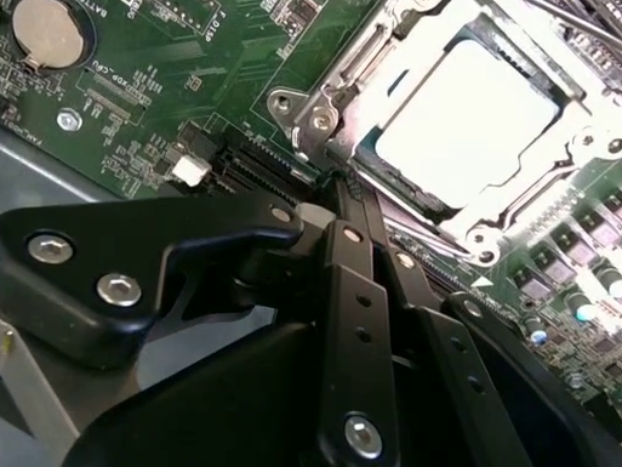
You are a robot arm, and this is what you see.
Depth estimate for the motherboard at [155, 18], please. Reply in plain English.
It's 14.0 cm away.
Depth estimate for the spot at [439, 370], please. Reply in plain English.
It's 8.6 cm away.
Depth estimate for the cpu at [467, 125], please. Reply in plain English.
It's 14.6 cm away.
Depth estimate for the spot at [541, 141], please. Reply in plain English.
It's 15.0 cm away.
Depth estimate for the spot at [198, 277], please. Reply in plain English.
It's 10.2 cm away.
Depth estimate for the spot at [233, 289], please. Reply in plain English.
It's 11.1 cm away.
How far is the cpu at [467, 125] from the motherboard at [155, 18]? Reply in plain English.
Around 9.8 cm, point to point.
